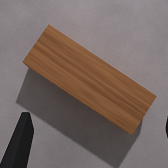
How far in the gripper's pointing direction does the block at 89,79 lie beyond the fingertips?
That'd be 2.1 centimetres.
